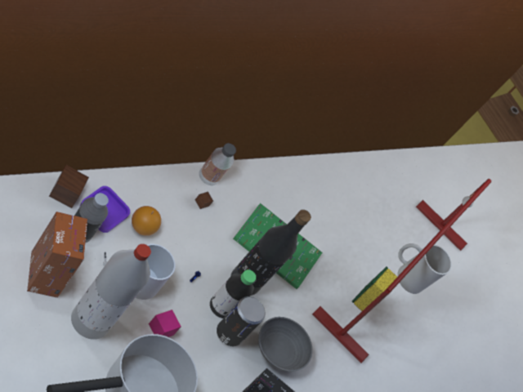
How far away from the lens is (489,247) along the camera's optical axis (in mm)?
3450

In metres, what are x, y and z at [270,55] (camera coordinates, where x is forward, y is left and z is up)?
(3.310, -0.021, 0.350)

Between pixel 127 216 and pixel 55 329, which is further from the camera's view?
pixel 127 216

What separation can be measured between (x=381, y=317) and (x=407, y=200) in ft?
1.233

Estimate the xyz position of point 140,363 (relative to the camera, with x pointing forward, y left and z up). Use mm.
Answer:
(2813, 256, -353)

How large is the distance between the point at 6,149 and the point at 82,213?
53.5 centimetres

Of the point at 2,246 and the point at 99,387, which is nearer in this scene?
the point at 99,387

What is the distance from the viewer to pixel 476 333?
3274mm

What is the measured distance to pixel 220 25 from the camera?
10.210 feet

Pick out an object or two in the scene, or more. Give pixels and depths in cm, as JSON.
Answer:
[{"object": "bottle", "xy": [217, 164], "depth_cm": 308.6}]

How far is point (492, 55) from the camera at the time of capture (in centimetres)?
372.0

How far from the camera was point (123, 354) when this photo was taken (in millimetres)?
2764

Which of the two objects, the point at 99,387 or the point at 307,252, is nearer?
the point at 99,387

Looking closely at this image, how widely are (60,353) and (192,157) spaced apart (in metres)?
1.036

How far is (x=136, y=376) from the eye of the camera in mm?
2792

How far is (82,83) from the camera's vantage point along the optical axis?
313.6 cm

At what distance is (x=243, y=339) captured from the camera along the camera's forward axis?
292.0 centimetres

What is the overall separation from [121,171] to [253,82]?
20.30 inches
